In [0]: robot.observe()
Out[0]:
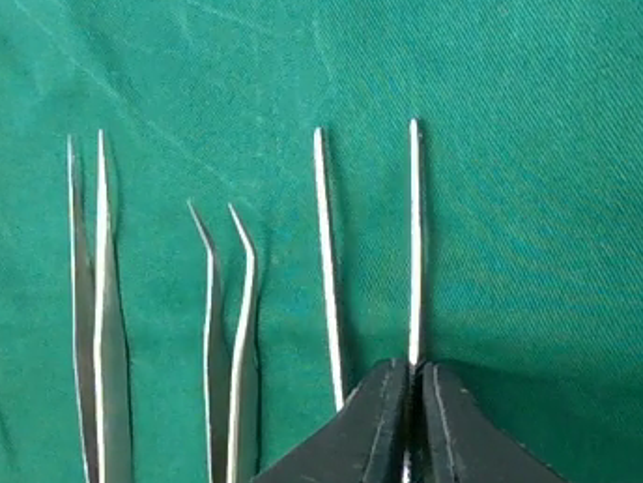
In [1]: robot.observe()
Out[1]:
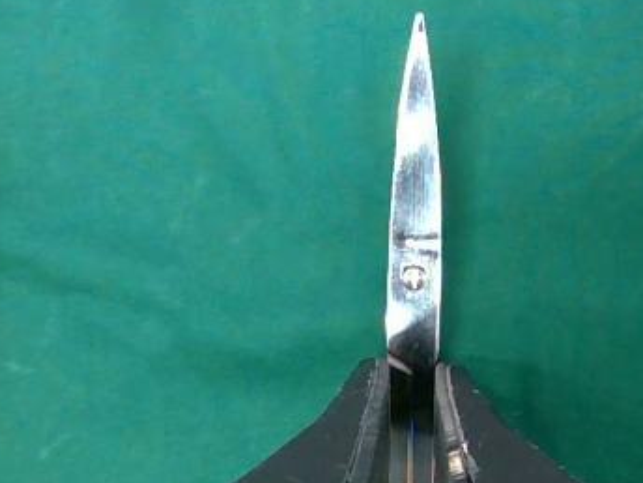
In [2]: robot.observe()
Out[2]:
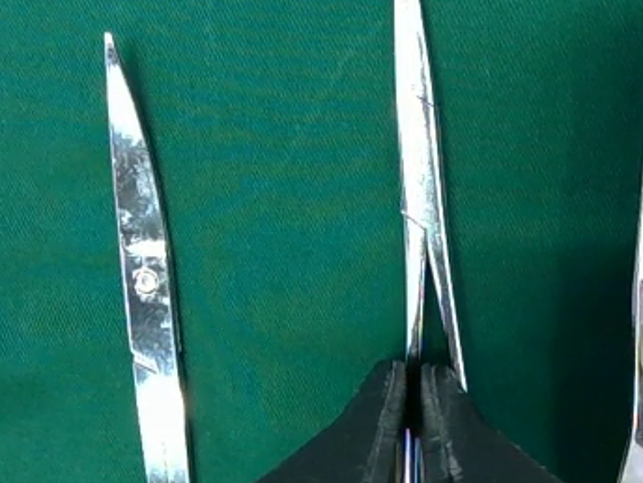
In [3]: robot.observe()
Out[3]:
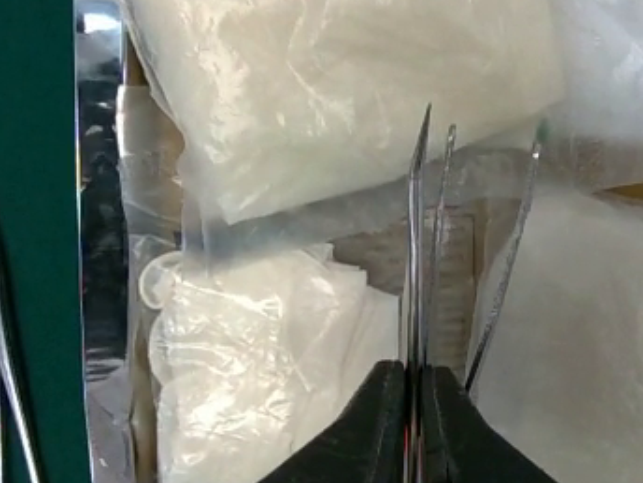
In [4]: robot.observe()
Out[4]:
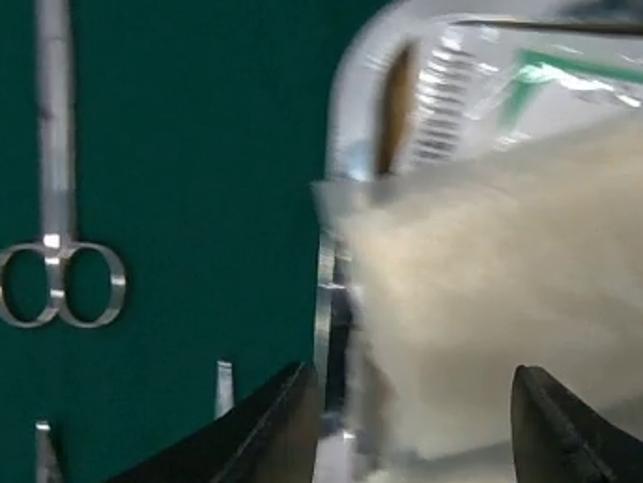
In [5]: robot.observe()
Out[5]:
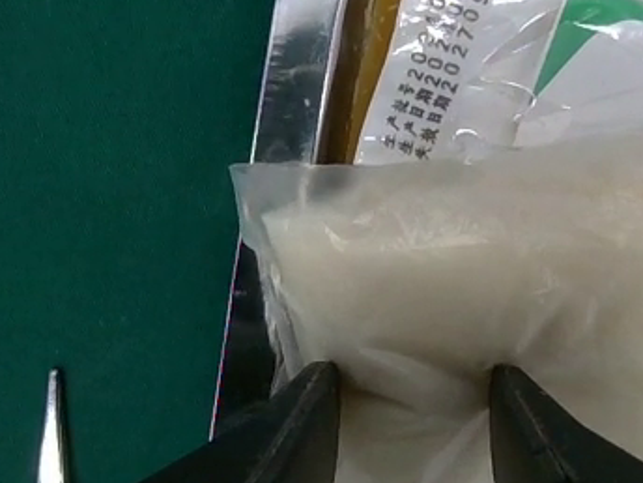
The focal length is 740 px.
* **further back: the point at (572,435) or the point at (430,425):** the point at (430,425)
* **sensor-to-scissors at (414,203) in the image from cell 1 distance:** 143 mm
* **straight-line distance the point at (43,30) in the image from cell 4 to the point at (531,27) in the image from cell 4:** 163 mm
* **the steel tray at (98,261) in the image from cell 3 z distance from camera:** 196 mm
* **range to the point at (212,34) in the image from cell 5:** 154 mm
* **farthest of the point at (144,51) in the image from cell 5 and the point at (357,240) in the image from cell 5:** the point at (144,51) in the image from cell 5
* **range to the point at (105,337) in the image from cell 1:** 176 mm
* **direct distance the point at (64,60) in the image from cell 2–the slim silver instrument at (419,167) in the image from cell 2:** 72 mm
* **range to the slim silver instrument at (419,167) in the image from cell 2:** 139 mm
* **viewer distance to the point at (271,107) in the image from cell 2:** 144 mm
